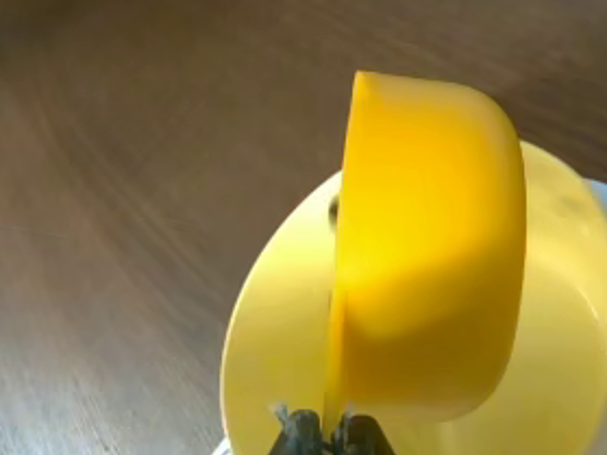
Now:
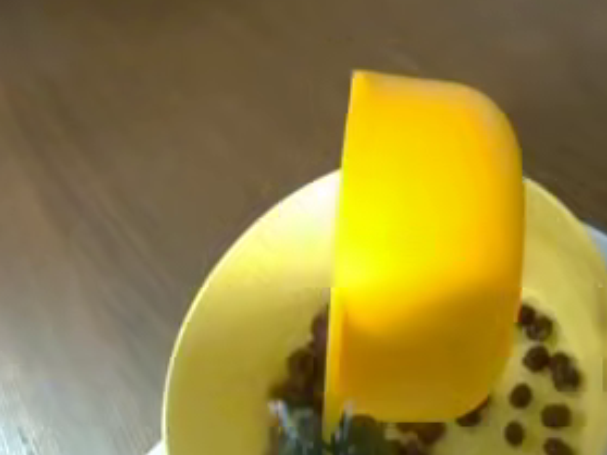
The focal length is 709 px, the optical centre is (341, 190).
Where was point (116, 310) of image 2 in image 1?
[176, 319]
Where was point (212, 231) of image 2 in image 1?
[256, 236]
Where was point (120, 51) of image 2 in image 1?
[155, 77]
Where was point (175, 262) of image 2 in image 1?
[225, 268]
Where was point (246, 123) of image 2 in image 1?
[278, 129]
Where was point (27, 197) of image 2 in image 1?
[84, 225]
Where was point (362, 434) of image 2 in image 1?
on the gripper
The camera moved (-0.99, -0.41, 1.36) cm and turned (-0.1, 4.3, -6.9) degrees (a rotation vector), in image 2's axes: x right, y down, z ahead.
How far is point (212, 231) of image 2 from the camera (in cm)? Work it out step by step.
Same point in image 1: (256, 236)
Lens distortion: small
With the camera's turn undone = (256, 236) rotated by (0.1, -4.3, 6.9) degrees = (197, 221)
Shift in x = 197 - 212 = -15 px
Pixels from centre = 197 - 341 = -144 px
Depth = (focal length * move right - pixels from centre * move ahead) / shift = (709 * (-0.99) - (-144) * 1.36) / (-15) = (-701.91 - (-195.84)) / (-15) = -506.07 / (-15) = 33.7 cm
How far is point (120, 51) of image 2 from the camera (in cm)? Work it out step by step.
Same point in image 1: (155, 77)
Lens distortion: small
With the camera's turn undone = (155, 77) rotated by (0.1, -4.3, 6.9) degrees = (112, 48)
Shift in x = 112 - 120 = -8 px, too small to triangulate
Depth by eye ~ 48.3 cm
